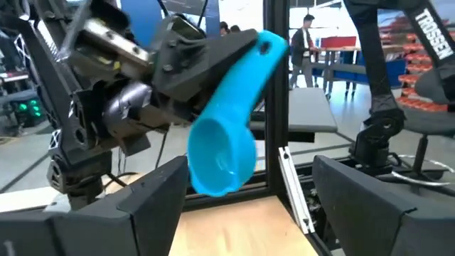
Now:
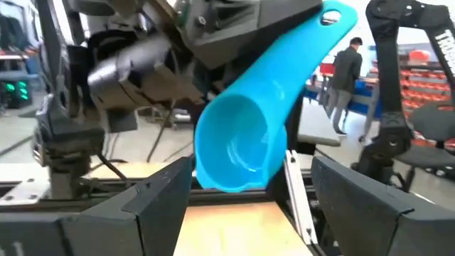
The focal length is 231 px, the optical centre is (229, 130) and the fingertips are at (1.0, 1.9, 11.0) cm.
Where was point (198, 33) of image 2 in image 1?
[167, 78]
